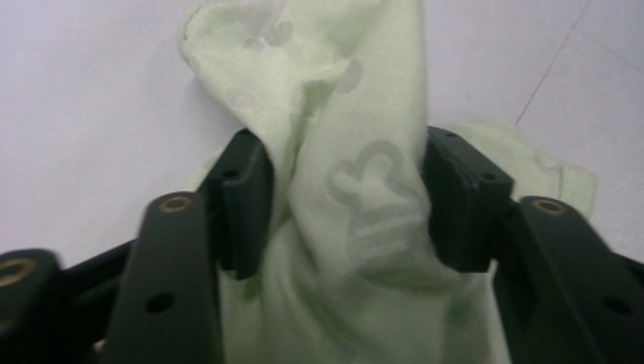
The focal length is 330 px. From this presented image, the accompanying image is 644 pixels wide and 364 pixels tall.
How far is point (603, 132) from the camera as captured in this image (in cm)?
13.8

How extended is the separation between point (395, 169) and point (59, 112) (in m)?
0.125

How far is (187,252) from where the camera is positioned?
6.0cm

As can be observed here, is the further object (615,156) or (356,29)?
(615,156)

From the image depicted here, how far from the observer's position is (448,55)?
5.44 inches

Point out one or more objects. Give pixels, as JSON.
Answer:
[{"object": "cloth", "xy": [357, 114]}]

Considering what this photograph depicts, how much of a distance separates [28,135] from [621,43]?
24.8 centimetres

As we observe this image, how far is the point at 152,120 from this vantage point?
0.409ft

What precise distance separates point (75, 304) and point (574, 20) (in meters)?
0.206

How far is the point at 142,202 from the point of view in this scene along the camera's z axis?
118 mm

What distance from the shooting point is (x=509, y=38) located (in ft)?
0.468

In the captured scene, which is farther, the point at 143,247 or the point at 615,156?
the point at 615,156

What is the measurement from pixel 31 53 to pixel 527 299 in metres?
0.180

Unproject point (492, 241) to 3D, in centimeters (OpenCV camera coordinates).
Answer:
(4.1, 1.4, 7.8)

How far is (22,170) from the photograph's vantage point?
0.117 m

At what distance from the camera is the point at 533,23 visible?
14.5 cm

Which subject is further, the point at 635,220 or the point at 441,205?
the point at 635,220

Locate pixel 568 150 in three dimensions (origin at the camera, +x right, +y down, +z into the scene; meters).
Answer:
(0.102, -0.013, 0.135)
